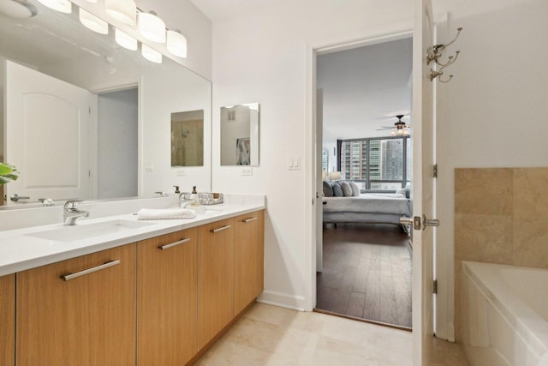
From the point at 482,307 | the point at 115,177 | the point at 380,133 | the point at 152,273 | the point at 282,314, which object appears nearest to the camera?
the point at 152,273

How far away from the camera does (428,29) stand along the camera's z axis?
1.28 metres

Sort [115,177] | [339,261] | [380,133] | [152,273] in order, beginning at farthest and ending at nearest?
[380,133]
[339,261]
[115,177]
[152,273]

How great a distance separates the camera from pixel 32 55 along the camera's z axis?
1.20m

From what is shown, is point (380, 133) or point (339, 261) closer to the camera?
point (339, 261)

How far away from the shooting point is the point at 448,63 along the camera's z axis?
1.47 metres

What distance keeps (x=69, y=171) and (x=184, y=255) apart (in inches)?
30.8

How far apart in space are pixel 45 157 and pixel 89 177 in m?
0.23

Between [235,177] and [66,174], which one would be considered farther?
[235,177]

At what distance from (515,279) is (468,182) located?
0.60 metres

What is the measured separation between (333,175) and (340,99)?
9.70 ft

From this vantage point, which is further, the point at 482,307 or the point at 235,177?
the point at 235,177

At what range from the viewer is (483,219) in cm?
159

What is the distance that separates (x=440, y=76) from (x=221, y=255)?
71.2 inches

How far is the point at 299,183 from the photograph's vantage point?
2010 millimetres

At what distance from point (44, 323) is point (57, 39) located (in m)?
1.36

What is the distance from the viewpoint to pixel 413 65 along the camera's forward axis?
3.31 ft

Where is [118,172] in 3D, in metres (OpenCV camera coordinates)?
(-0.99, -0.07, 1.62)

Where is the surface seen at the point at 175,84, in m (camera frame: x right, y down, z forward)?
(-0.79, -0.79, 2.04)

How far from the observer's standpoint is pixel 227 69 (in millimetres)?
2283

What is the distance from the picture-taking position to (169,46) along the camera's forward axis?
6.26 feet

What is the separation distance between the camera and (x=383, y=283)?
2504mm

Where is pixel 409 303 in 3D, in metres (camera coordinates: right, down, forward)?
(1.12, 1.00, 2.10)
